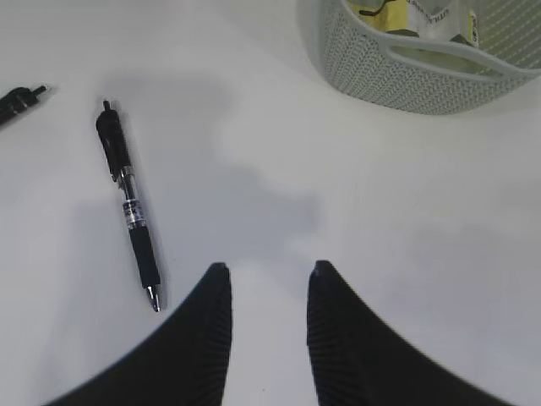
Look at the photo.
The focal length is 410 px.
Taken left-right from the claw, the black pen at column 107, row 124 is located 10.6 centimetres to the left.
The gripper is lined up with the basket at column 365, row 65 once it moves 6.6 centimetres to the right and 3.4 centimetres up.
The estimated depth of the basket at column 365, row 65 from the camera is 26.6 centimetres.
